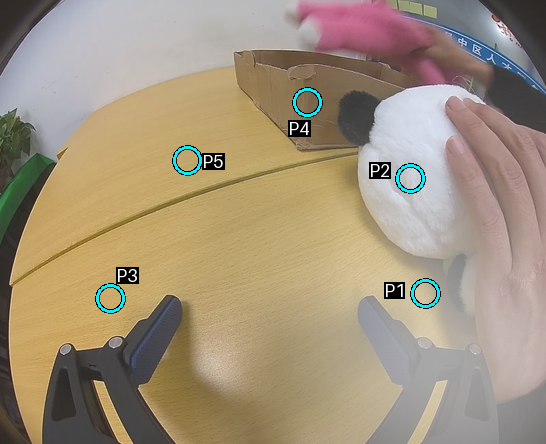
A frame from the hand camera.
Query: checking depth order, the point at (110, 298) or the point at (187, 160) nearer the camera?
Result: point at (110, 298)
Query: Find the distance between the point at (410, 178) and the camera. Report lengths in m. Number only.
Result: 0.101
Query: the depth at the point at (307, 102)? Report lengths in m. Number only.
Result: 0.179
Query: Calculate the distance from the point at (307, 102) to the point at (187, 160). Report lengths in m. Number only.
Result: 0.142
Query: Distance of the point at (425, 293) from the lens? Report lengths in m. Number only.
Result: 0.121
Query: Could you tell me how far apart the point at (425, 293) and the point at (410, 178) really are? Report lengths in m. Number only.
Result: 0.087
